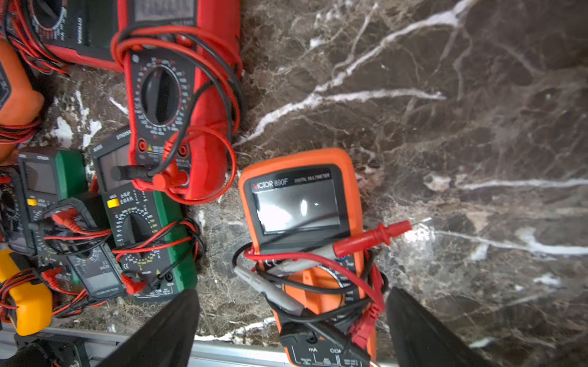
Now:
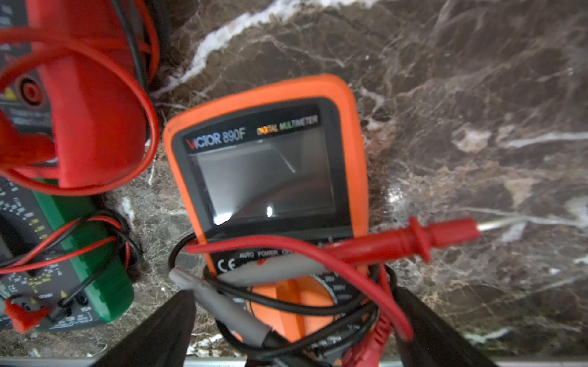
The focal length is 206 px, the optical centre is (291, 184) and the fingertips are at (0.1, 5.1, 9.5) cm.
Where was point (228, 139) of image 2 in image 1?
[277, 184]
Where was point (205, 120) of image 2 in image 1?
[264, 174]
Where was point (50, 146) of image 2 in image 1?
[186, 177]
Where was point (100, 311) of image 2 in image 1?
[179, 287]
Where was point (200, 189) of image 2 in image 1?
[257, 212]
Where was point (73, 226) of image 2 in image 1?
[172, 226]
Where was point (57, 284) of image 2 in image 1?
[155, 264]
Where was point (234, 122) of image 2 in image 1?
[281, 175]
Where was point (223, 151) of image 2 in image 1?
[274, 191]
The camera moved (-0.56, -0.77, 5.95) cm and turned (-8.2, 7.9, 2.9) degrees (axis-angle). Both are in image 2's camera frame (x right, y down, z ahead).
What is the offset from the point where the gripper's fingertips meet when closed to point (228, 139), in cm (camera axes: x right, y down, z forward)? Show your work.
Match in image 1: (277, 184)
Lens distortion: small, but non-square pixels can throw off triangulation
Depth ≈ 8.3 cm
Right of the camera = (x - centre x) · depth / focal length = (228 - 291) · 8.3 / 206 = -2.5 cm
Down from the camera = (y - centre y) · depth / focal length = (139 - 184) · 8.3 / 206 = -1.8 cm
From the fingertips = (right, down, depth) - fingertips = (-2.5, -1.8, 8.3) - (0.1, 5.1, 9.5) = (-2.6, -6.9, -1.2) cm
Would closing now pinch that exact spot? no
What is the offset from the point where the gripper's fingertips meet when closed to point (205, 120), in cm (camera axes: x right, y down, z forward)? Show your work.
Match in image 1: (264, 174)
Lens distortion: small
Corrected for the turn = (264, 174) rotated by (8.2, -7.9, -2.9) degrees = (232, 145)
Shift in x = 232 - 205 = 27 px
Pixels from centre = 232 - 291 = -59 px
Depth = (focal length · move right - pixels from centre · move ahead) / shift = (206 · (-0.56) - (-59) · 5.95) / 27 = (-115.36 - (-351.05)) / 27 = 235.69 / 27 = 8.7 cm
Right of the camera ≈ -3.7 cm
Down from the camera ≈ -2.5 cm
From the fingertips = (right, down, depth) - fingertips = (-3.7, -2.5, 8.7) - (0.1, 5.1, 9.5) = (-3.8, -7.6, -0.8) cm
Would closing now pinch that exact spot? no
